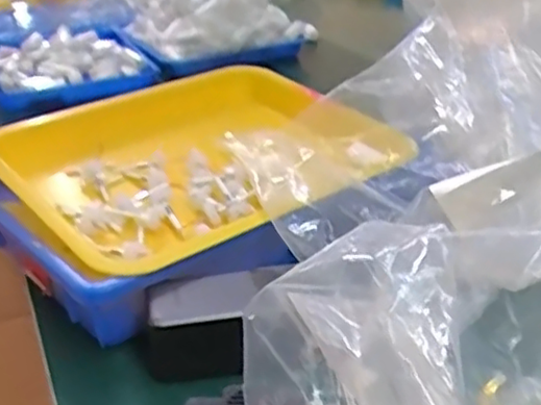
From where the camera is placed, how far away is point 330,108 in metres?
0.615

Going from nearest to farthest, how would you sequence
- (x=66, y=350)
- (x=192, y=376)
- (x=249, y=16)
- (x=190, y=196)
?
(x=192, y=376) < (x=66, y=350) < (x=190, y=196) < (x=249, y=16)

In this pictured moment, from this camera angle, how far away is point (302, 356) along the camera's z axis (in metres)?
0.343

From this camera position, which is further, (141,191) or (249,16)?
(249,16)

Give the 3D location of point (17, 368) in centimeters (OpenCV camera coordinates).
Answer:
(-57.4, 37.5, 152.3)

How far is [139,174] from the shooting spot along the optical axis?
61.5cm

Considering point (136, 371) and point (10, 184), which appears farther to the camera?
point (10, 184)

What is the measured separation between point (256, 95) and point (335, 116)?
0.142 m

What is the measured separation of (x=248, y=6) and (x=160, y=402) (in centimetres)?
80.5

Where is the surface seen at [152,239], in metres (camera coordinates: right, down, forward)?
(-0.093, 0.030, 0.542)

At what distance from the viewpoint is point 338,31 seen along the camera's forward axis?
1626mm

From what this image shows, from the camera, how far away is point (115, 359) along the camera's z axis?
0.487m

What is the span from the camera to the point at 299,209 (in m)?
0.521

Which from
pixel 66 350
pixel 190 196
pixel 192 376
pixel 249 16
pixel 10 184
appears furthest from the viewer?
pixel 249 16

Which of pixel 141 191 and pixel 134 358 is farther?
pixel 141 191

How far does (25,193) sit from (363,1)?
1161mm

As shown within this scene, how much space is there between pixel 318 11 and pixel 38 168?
105.4cm

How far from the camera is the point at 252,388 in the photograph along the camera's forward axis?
0.335 metres

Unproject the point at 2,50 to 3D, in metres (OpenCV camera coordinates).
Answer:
(-0.433, -0.246, 1.119)

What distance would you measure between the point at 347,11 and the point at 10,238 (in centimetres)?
118.6

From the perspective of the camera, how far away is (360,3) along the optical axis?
5.325 ft

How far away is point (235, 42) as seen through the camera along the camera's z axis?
106.0 cm

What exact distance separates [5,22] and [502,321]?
4.064ft
